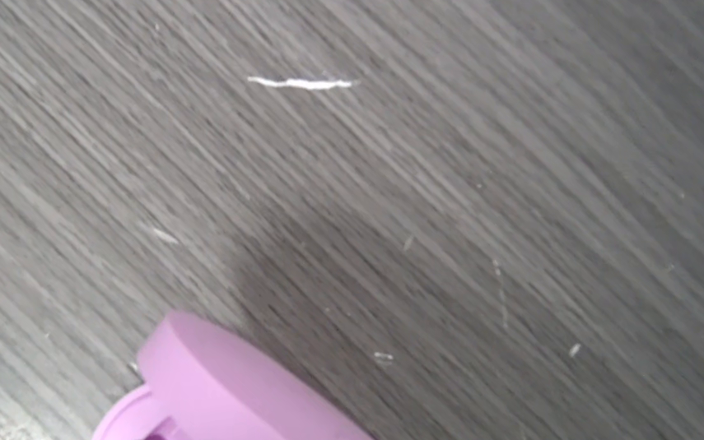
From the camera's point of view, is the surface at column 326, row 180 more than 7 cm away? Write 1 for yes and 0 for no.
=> 1
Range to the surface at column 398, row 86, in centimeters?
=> 13.3
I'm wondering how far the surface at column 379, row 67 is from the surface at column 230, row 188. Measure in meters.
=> 0.043
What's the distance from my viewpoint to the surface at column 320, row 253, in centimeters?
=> 12.8
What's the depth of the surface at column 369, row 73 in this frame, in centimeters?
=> 13.2
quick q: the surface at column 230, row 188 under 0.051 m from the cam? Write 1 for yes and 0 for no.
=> 0
